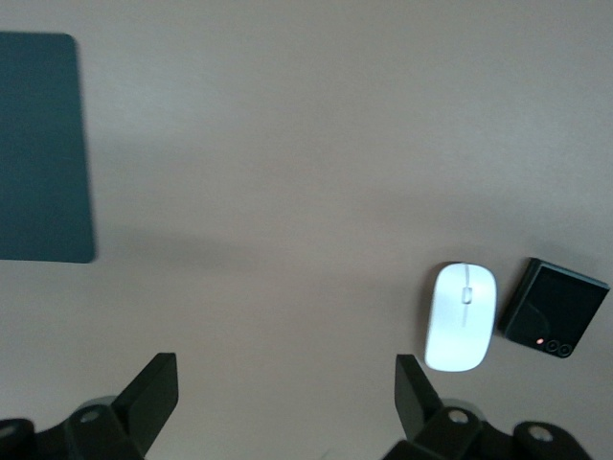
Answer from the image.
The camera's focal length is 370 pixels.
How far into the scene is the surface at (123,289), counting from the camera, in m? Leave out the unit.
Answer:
0.370
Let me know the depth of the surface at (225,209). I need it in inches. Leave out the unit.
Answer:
13.8
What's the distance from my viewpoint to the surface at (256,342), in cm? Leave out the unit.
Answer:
37.8
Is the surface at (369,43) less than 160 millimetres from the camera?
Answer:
no
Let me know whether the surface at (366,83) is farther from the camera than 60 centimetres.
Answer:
no
